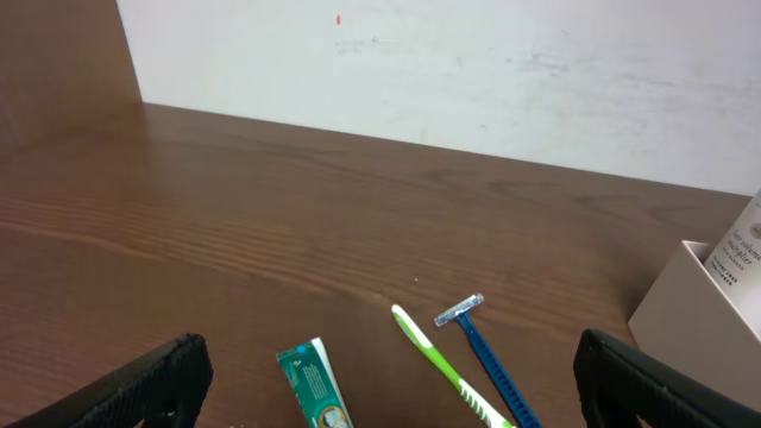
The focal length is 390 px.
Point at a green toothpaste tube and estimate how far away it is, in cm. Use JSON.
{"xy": [304, 363], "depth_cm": 26.3}
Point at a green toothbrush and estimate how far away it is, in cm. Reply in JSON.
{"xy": [482, 408], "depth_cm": 24.6}
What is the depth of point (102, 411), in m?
0.07
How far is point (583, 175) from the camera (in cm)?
57.1
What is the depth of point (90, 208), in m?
0.41
